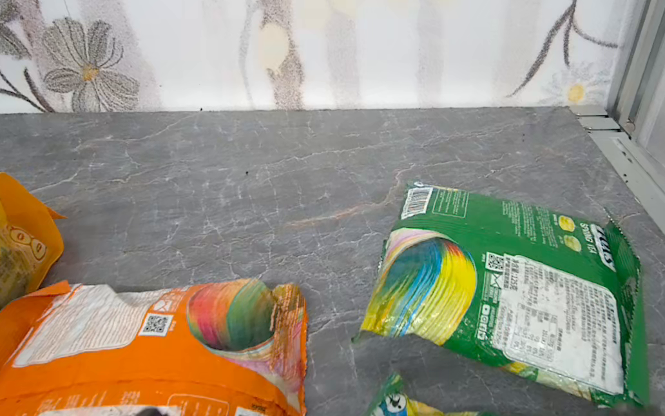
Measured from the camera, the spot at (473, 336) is twenty-one centimetres away.
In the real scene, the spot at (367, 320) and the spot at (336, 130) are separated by twenty-four centimetres, point to point.
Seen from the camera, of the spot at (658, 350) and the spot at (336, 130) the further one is the spot at (336, 130).
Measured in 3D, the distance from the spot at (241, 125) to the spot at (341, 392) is twenty-nine centimetres.
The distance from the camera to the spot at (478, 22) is forty-four centimetres.
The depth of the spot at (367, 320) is twenty-three centimetres.
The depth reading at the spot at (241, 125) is forty-five centimetres.
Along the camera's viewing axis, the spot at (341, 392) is twenty-three centimetres out.
